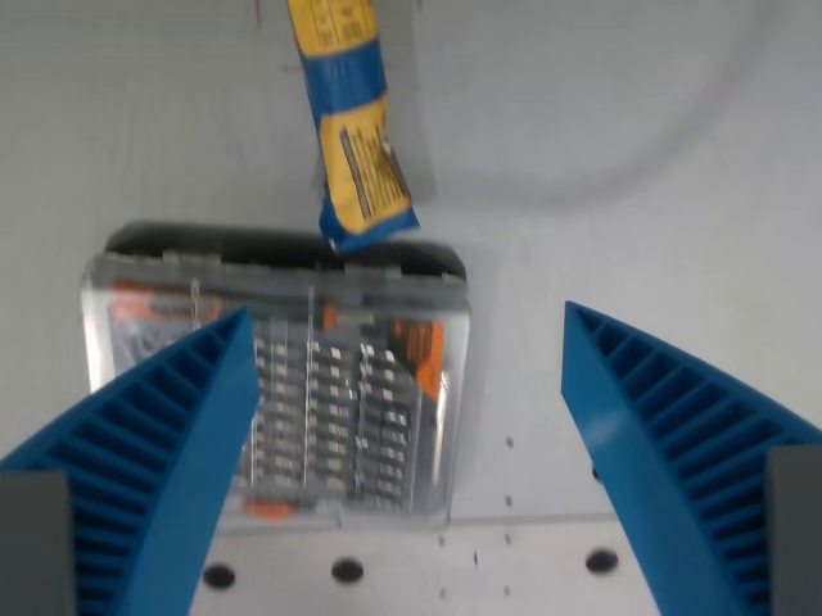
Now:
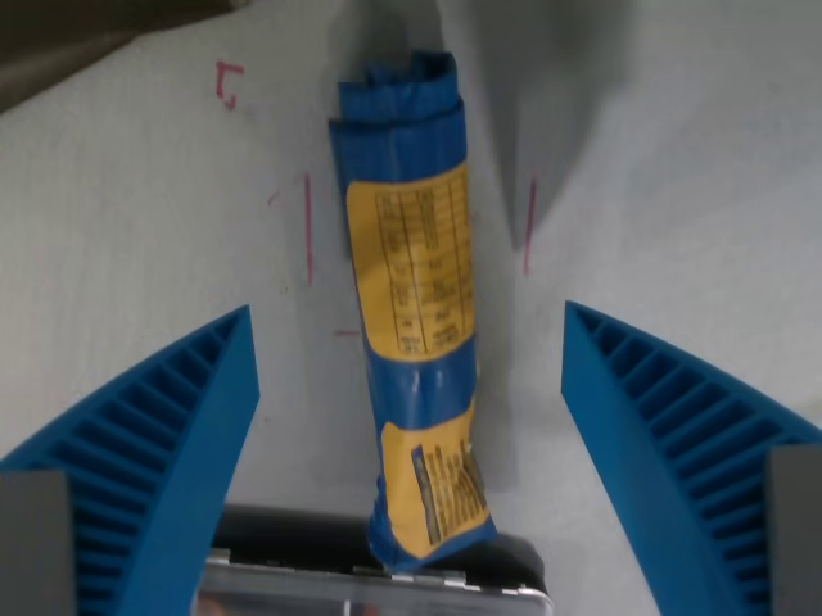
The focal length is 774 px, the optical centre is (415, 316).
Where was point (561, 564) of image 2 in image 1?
[479, 266]
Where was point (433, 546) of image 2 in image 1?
[367, 221]
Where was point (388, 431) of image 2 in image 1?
[323, 123]
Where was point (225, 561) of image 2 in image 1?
[218, 262]
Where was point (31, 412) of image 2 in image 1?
[62, 152]
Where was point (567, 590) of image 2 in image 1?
[486, 290]
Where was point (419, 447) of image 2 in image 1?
[344, 129]
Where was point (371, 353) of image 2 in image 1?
[303, 57]
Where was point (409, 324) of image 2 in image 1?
[323, 19]
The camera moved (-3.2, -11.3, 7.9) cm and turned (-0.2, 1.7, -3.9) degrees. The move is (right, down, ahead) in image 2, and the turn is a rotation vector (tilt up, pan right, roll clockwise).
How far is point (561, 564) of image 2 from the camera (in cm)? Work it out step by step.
In image 1: (479, 266)
Lens distortion: small
Without the rotation = (479, 266) rotated by (0.2, -1.7, 3.9) degrees = (459, 267)
Disparity in y = 267 - 564 = -297 px
Pixels from centre = 267 - 316 = -49 px
Depth = (focal length × move down - pixels from centre × move ahead) / disparity = (774 × (-11.3) - (-49) × 7.9) / (-297) = (-8746.2 - (-387.1)) / (-297) = -8359.1 / (-297) = 28.1 cm
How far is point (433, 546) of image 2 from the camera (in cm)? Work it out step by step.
In image 1: (367, 221)
Lens distortion: small
Without the rotation = (367, 221) rotated by (0.2, -1.7, 3.9) degrees = (351, 214)
Disparity in y = 214 - 546 = -332 px
Pixels from centre = 214 - 316 = -102 px
Depth = (focal length × move down - pixels from centre × move ahead) / disparity = (774 × (-11.3) - (-102) × 7.9) / (-332) = (-8746.2 - (-805.8)) / (-332) = -7940.4 / (-332) = 23.9 cm
